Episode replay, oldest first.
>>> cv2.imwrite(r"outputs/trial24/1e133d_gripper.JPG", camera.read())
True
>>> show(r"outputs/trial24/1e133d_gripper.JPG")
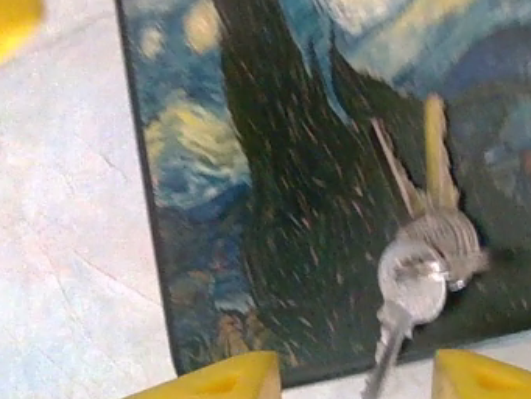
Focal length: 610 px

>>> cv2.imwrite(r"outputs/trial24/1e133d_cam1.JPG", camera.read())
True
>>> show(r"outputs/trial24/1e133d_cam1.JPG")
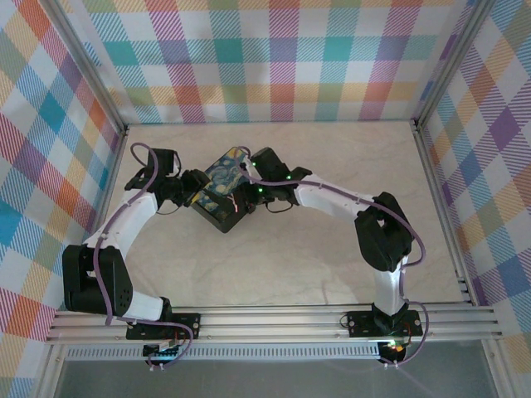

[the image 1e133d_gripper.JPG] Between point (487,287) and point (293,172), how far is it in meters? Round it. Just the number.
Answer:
0.06
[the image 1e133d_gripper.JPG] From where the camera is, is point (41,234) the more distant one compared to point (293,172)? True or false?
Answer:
true
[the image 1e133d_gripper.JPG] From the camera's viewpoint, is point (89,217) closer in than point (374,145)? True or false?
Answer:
false
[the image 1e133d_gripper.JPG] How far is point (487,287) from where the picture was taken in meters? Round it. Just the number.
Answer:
0.12
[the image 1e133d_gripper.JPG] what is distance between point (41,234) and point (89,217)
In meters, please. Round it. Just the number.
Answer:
0.04
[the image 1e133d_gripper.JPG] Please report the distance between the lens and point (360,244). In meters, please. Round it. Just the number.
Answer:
0.14
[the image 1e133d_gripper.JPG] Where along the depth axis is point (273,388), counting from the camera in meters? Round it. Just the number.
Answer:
0.09
